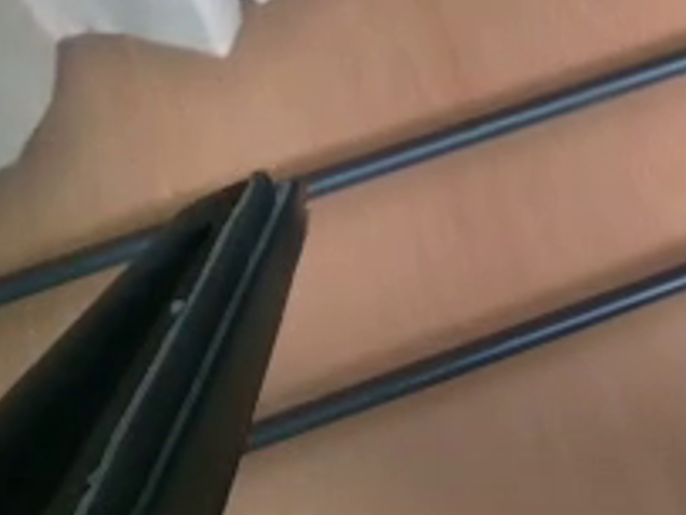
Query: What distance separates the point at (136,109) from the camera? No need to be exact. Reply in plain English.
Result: Its depth is about 908 mm.
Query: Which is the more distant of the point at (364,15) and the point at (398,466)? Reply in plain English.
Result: That's the point at (364,15).
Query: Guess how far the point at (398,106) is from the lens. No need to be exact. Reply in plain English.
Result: The camera is 868 mm from the point at (398,106).
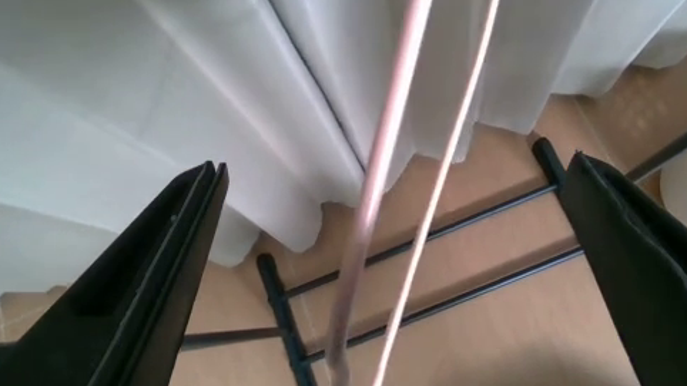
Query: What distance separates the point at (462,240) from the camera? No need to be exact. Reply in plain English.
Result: Its depth is about 1139 mm.
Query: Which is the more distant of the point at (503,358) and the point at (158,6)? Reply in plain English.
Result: That's the point at (503,358).
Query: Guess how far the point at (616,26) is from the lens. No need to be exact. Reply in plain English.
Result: The camera is 868 mm from the point at (616,26).
